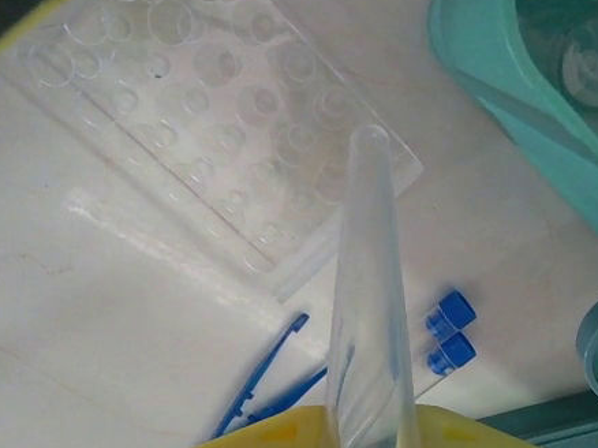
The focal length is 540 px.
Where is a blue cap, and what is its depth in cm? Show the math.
Location: (455, 351)
Endpoints: (430, 369), (469, 342)
Size in pixels = √((469 − 430)² + (369 − 342)²) = 47 px
Physical size ≈ 2.2 cm
Depth = focal length × physical size ÷ size in pixels = 540 × 2.2 ÷ 47 = 25.3 cm
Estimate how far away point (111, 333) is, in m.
0.24
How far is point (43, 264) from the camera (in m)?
0.23
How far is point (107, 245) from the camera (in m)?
0.23
